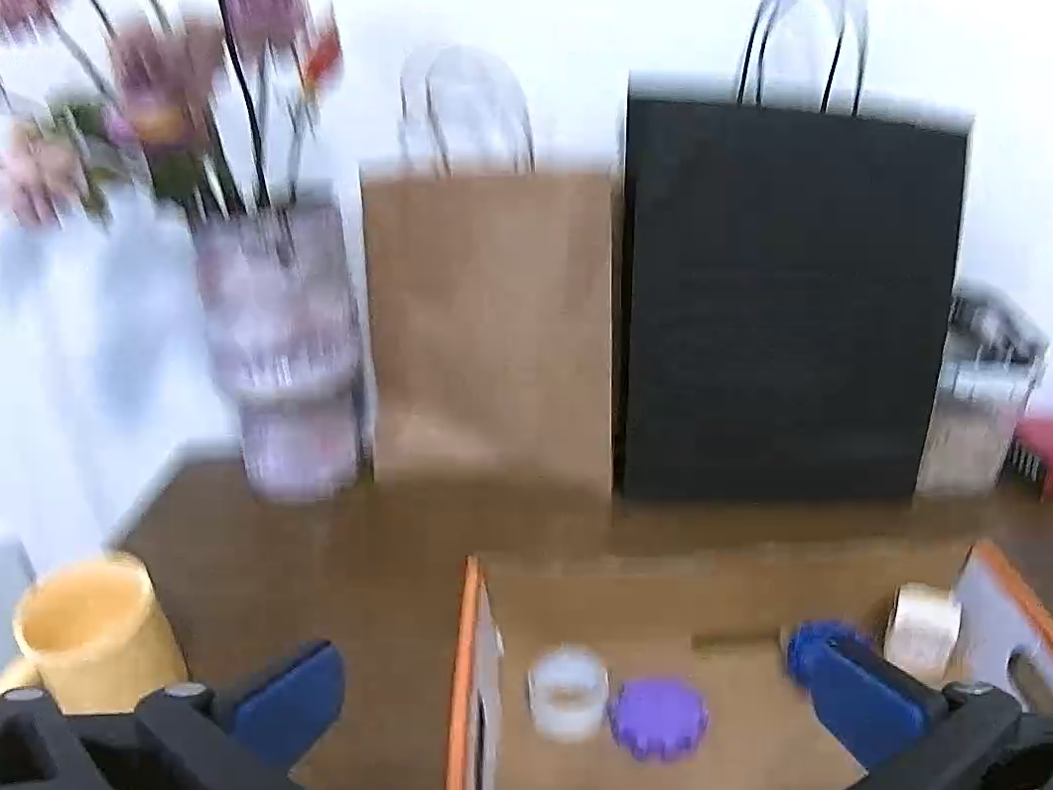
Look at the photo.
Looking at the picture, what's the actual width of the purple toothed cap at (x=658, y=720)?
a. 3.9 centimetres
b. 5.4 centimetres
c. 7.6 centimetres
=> b
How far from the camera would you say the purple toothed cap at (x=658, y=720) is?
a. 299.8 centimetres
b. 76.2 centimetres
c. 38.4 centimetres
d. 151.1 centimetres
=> c
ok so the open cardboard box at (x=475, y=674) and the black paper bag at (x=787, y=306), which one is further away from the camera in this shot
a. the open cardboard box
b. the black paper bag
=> b
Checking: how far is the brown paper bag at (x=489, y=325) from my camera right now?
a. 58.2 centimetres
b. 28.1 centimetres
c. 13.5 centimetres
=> a
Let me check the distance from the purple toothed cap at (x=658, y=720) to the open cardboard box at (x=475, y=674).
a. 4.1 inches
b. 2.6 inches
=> a
